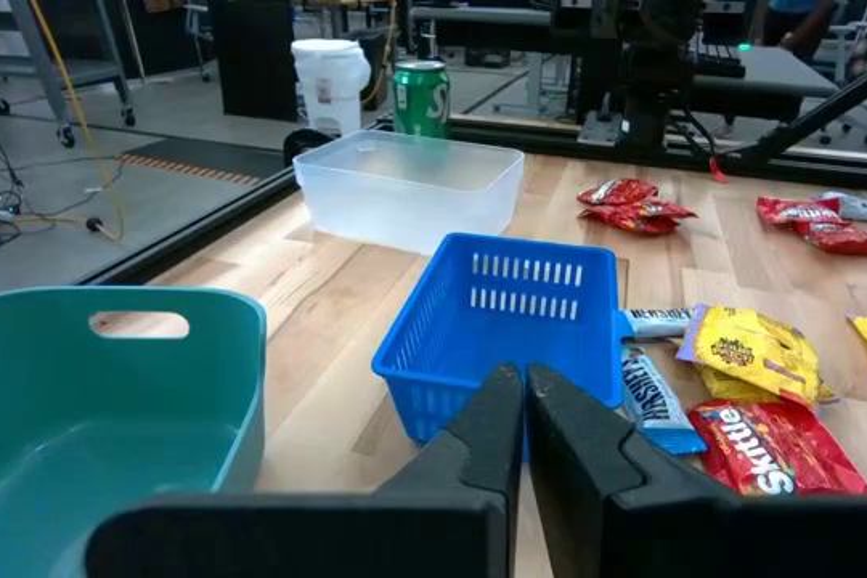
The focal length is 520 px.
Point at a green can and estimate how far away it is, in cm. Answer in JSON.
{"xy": [419, 79], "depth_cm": 55.8}
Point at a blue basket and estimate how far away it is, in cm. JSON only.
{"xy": [512, 299], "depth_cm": 36.3}
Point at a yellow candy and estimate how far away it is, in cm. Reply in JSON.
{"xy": [740, 344], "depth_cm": 30.4}
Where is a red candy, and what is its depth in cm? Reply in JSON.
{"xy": [842, 240], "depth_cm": 46.7}
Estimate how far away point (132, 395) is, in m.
0.263
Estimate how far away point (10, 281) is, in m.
2.031
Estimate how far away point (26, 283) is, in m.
2.021
